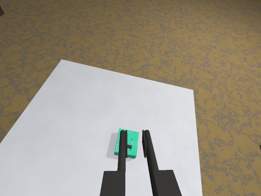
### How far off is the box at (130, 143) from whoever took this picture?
~384 mm

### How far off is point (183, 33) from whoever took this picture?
~2142 mm

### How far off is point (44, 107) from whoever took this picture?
~442 mm

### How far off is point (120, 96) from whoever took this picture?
~503 mm

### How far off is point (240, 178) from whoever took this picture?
~1066 mm

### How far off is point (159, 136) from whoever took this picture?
~436 mm

